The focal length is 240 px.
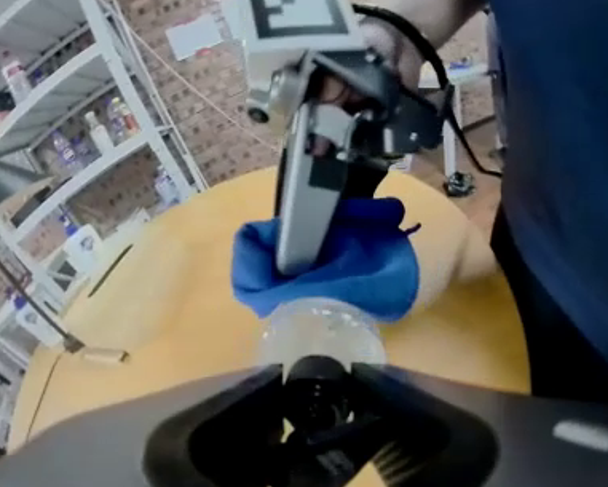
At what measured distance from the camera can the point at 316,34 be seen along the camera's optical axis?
0.104 meters

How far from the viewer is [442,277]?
0.754 ft

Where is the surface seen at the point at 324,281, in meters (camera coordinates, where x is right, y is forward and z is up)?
(0.013, 0.150, -0.024)

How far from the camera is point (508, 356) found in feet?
0.485

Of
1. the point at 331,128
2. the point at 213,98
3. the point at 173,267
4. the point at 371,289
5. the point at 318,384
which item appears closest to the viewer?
the point at 318,384

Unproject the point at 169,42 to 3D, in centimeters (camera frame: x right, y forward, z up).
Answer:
(-77.5, 105.4, 116.7)

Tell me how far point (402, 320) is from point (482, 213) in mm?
1505

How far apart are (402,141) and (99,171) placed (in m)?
1.134

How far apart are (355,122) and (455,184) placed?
5.631ft

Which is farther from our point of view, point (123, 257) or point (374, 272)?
point (123, 257)

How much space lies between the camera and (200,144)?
1410mm

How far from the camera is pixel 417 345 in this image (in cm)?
18.7

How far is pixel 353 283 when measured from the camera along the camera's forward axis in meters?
0.150

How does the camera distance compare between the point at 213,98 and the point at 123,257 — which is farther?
the point at 213,98

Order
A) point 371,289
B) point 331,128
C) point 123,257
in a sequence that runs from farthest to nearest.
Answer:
point 123,257 > point 371,289 > point 331,128

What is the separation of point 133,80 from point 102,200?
2.543 ft

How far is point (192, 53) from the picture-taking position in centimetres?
113.2

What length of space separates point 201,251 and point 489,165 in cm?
214.1

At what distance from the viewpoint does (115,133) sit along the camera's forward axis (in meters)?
0.904

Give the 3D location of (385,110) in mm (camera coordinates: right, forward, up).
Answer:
(48, 129, 79)

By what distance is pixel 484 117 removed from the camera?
2.082 m

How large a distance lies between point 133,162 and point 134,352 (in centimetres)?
145.5

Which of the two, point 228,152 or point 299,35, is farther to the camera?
point 228,152
